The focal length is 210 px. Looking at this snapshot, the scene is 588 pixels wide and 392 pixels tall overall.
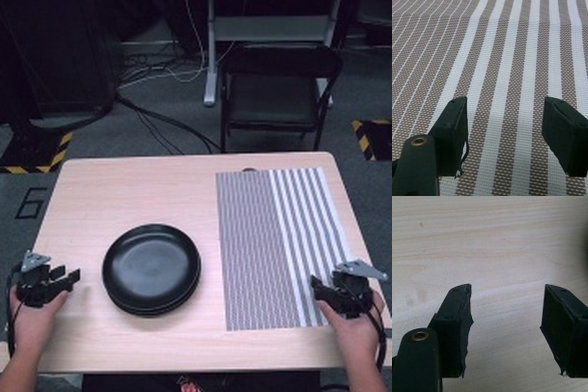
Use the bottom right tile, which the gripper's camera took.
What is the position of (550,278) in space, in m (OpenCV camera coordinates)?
(0.046, -0.012, 0.159)

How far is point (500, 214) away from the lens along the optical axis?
7.54 inches

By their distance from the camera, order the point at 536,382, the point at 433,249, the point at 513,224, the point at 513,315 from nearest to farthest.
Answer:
the point at 536,382, the point at 513,315, the point at 433,249, the point at 513,224

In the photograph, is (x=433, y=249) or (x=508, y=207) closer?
(x=433, y=249)

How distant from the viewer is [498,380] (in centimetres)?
11.9

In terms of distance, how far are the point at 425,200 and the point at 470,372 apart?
0.519 ft

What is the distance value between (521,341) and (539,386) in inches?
1.08

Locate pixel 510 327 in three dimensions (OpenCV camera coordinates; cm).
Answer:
(1.3, 2.2, 13.6)

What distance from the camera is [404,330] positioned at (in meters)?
0.13

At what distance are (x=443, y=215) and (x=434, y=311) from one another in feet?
0.31

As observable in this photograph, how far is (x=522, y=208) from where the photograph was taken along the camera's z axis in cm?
20.0

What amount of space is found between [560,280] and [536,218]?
0.07 metres

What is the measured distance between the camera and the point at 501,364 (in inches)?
4.87

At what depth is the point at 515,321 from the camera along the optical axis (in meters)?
0.14

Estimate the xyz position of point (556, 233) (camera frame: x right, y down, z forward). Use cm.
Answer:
(5.9, -5.4, 18.6)

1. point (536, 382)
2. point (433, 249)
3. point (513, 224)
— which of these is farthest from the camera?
point (513, 224)

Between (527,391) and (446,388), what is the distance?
0.148 ft

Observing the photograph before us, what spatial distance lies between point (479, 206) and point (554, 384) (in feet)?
0.53

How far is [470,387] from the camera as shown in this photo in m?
0.12

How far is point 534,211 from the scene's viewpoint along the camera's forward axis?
0.652 ft

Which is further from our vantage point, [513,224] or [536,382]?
[513,224]

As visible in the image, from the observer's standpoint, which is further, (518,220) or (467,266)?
(518,220)

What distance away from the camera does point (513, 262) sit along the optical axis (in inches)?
6.47
